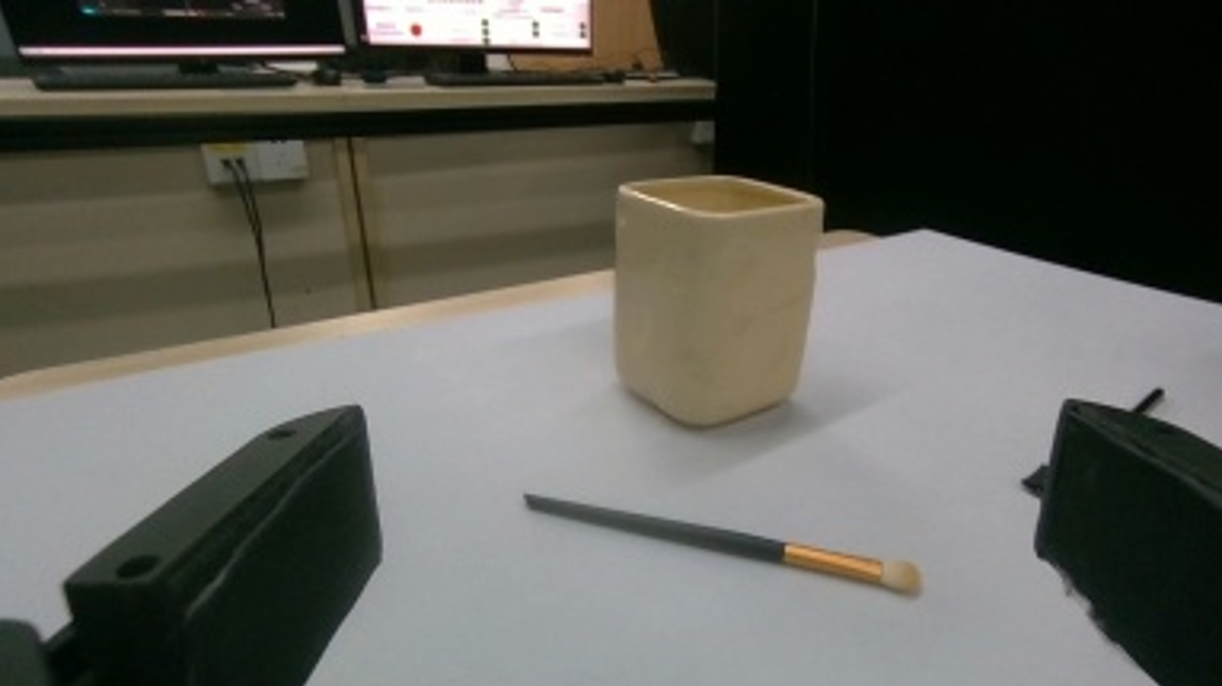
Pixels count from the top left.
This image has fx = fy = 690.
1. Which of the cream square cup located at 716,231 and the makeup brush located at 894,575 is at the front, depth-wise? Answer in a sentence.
The closer one is the makeup brush.
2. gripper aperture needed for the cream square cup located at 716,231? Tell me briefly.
Approximately 96 mm.
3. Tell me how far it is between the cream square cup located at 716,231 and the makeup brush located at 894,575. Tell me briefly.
Roughly 155 mm.
